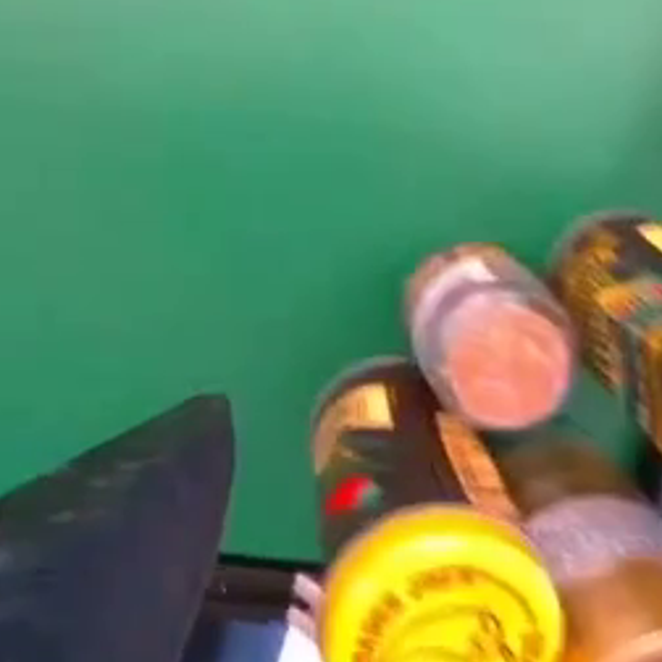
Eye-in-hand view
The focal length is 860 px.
Prompt: If each half of the frame held a separate inventory, which half's inventory, right or left, would contain the brownish-topped loose jar at (484,337)?
(A) left
(B) right
Response: (B)

Prompt: Which half of the photo would you search to find the brownish-topped loose jar at (484,337), right or left?
(A) right
(B) left
Response: (A)

